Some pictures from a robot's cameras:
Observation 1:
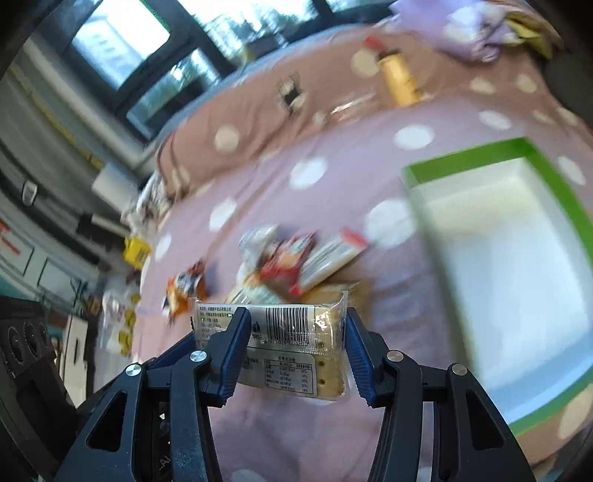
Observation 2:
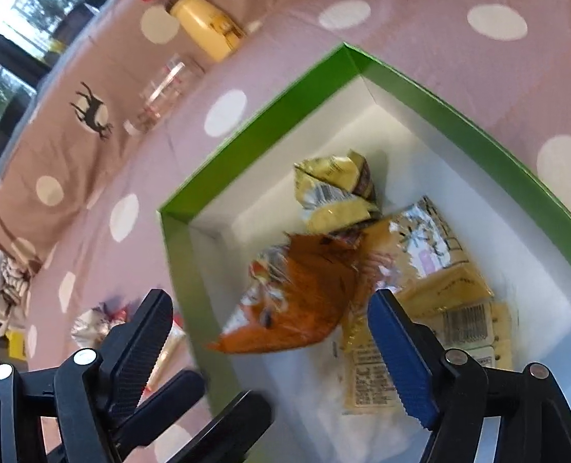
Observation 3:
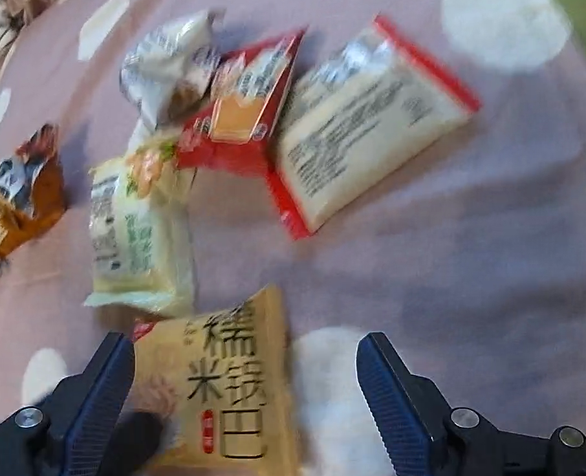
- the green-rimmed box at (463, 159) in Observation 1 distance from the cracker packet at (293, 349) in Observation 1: 26.3 cm
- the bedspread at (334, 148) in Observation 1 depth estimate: 39.4 cm
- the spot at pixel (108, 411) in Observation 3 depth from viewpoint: 8.3 cm
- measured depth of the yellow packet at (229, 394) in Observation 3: 13.6 cm
